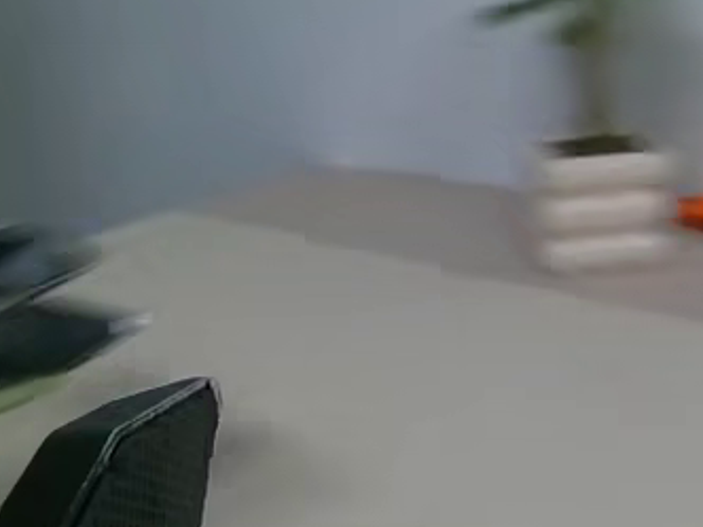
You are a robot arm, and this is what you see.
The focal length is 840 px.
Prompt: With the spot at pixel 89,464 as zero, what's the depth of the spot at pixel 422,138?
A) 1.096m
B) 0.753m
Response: B)

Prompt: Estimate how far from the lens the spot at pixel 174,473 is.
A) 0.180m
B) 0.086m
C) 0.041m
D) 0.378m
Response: B)

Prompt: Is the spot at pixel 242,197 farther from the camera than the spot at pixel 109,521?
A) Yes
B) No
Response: A)

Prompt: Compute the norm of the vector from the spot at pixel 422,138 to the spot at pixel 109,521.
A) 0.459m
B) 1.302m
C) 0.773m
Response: C)

